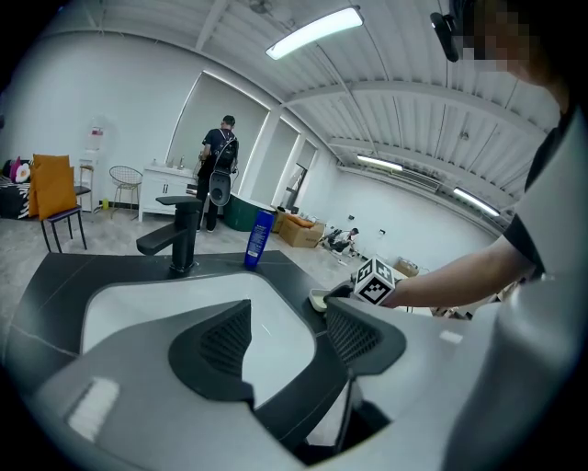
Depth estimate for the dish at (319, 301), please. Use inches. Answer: 14.7 inches
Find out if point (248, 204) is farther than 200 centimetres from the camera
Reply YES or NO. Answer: YES
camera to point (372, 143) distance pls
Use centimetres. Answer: 248.4 centimetres
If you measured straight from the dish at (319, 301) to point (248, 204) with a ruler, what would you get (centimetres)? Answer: 235.2 centimetres
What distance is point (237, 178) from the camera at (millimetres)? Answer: 2802 millimetres
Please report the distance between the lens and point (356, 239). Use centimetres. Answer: 451.0 centimetres
